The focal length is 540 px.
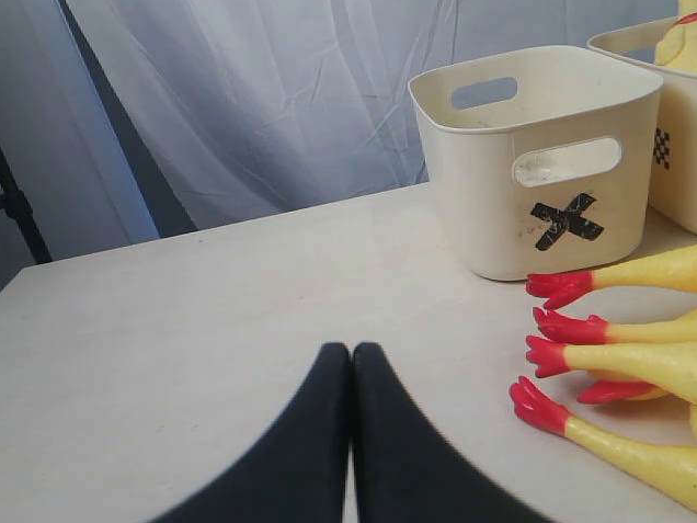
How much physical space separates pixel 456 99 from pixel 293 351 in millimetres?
383

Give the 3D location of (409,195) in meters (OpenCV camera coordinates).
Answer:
(0.076, -0.082, 0.670)

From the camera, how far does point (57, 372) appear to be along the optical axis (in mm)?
497

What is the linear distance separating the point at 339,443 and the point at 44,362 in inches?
20.56

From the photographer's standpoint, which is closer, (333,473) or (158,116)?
(333,473)

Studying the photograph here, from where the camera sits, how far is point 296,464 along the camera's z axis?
2.86 inches

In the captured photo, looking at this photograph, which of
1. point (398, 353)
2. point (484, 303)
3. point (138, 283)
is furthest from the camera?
point (138, 283)

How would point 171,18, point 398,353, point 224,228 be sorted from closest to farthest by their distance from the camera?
1. point 398,353
2. point 224,228
3. point 171,18

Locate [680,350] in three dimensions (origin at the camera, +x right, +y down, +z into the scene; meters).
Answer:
(0.165, 0.044, 0.274)

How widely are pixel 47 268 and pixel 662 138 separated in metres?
0.70

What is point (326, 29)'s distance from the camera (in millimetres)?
733

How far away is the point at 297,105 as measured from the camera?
80.1 cm

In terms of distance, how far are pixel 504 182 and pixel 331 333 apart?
0.19 metres

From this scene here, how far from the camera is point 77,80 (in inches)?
35.38

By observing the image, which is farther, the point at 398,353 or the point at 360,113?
the point at 360,113

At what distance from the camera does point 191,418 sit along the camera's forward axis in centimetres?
41.0

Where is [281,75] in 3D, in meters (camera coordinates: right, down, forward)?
(-0.098, -0.271, 0.776)

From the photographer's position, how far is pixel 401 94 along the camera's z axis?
0.78m

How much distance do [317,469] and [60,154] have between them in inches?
42.70

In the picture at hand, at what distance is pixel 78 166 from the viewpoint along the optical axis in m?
1.00

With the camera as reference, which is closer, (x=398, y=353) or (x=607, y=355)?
(x=607, y=355)

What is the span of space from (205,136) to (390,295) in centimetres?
51.8

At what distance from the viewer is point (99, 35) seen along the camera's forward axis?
0.81 metres
